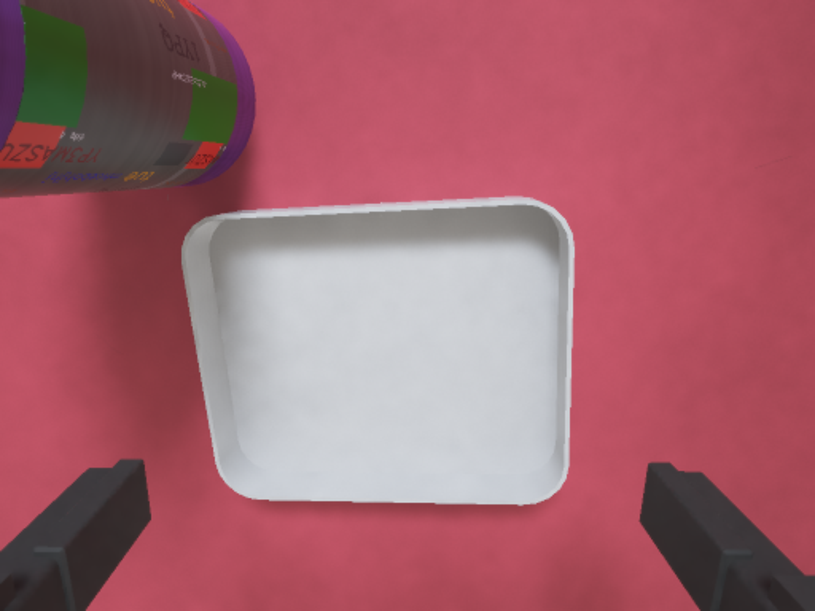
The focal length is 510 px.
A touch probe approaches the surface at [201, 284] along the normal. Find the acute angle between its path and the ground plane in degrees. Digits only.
0

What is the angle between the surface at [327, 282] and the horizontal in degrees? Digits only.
0

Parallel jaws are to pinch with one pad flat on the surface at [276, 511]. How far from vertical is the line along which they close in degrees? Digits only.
0

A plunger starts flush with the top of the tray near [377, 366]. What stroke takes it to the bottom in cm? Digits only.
1.7

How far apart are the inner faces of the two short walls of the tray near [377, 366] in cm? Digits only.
13.2

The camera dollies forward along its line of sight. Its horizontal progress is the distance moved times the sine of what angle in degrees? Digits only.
16

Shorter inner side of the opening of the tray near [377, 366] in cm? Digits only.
11.0

